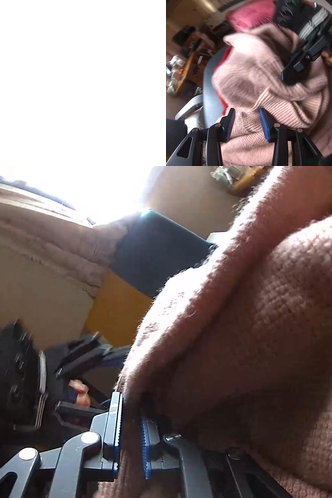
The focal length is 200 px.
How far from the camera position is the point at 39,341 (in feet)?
4.610

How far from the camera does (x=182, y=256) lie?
99.0cm

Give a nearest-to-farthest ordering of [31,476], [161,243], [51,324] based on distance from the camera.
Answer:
[31,476] → [161,243] → [51,324]

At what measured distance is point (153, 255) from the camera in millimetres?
976

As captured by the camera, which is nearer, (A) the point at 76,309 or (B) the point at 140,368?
(B) the point at 140,368

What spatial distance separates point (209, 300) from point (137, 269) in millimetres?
996

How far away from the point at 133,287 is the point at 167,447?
1.039 m

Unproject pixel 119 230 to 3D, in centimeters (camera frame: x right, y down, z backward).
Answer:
(-23.8, -57.4, -101.1)

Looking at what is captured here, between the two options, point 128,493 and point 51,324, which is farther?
point 51,324

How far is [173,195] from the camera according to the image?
103.7 centimetres

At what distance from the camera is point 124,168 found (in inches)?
37.28

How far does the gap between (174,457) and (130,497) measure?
70 millimetres

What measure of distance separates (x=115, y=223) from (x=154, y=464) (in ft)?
3.877

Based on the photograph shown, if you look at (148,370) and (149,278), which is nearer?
(148,370)

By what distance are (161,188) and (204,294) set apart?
128.0cm

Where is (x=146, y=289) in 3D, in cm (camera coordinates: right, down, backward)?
(-9.9, -22.0, -103.1)

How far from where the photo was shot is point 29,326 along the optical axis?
1368 millimetres

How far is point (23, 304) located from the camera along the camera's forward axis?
1313 millimetres

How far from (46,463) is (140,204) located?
131.5 cm

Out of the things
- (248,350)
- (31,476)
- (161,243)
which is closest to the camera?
(31,476)

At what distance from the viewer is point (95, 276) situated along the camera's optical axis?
3.667 ft

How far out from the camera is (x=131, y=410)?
10.3cm

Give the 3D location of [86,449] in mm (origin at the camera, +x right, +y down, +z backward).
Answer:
(-29, 45, -64)
